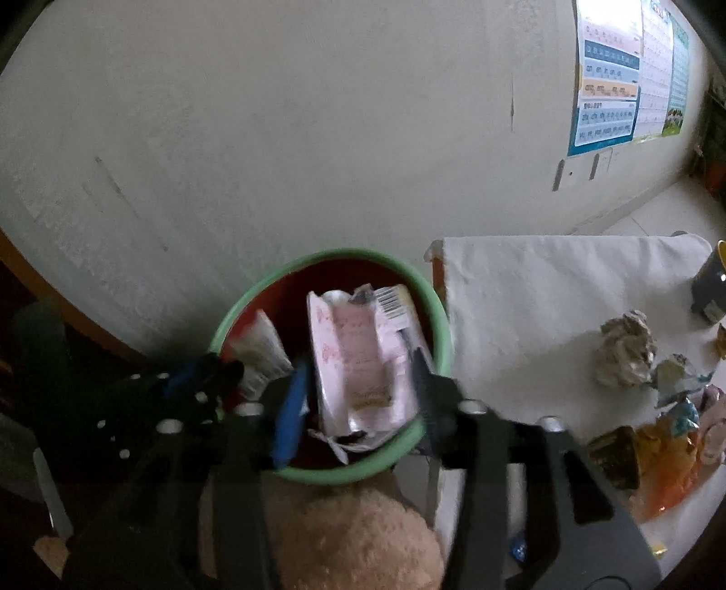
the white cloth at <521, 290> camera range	10.1 in
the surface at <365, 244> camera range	18.7 in
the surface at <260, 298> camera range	12.5 in
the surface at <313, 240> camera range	17.1 in
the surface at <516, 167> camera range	17.3 in
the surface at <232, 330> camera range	11.5 in
